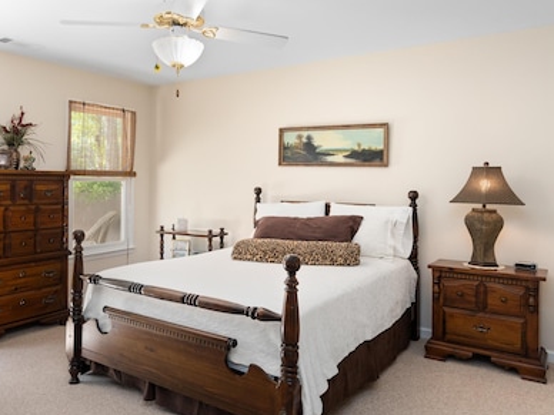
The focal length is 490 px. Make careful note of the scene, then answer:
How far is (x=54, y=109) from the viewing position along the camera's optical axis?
4.58 meters

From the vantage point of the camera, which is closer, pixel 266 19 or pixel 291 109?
pixel 266 19

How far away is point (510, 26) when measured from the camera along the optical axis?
12.4 feet

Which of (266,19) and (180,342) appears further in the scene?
(266,19)

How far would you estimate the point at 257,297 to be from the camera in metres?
2.53

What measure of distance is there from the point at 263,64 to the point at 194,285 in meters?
2.75

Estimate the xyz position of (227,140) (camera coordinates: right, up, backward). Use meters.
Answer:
(-0.53, 0.71, -5.20)

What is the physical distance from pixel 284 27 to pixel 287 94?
1.18 metres

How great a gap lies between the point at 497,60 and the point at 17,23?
3594 millimetres

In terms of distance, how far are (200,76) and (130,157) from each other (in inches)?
47.2

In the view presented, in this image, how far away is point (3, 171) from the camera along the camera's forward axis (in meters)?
3.67

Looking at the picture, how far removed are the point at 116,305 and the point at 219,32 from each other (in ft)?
5.55

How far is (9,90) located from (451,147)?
3827 mm

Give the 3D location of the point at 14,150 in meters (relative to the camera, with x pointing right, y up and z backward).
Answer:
(-2.20, 0.48, -3.93)

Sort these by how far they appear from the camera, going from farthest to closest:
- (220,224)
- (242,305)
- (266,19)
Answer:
(220,224), (266,19), (242,305)

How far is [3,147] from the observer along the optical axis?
155 inches

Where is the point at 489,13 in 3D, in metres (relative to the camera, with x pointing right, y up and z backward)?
(1.42, 1.31, -3.51)

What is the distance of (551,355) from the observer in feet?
12.5

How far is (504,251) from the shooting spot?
3956 millimetres

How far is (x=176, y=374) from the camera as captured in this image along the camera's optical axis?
2555 mm

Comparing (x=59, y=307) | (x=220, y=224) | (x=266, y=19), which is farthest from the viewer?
(x=220, y=224)

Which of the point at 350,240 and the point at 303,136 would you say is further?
the point at 303,136

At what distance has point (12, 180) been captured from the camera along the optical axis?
3773mm
